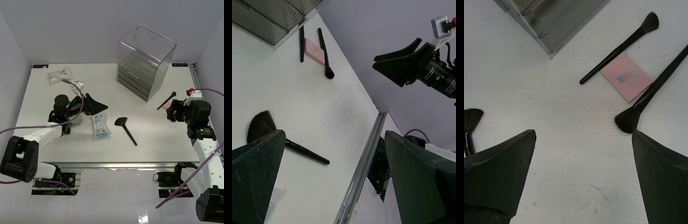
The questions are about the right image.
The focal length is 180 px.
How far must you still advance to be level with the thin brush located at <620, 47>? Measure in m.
approximately 0.207 m

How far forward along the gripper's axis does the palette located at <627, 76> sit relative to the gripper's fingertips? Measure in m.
approximately 0.156 m

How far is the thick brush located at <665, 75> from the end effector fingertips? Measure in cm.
approximately 20.6 cm

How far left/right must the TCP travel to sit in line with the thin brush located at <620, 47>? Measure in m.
right 0.056 m

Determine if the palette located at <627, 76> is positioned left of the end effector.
nope

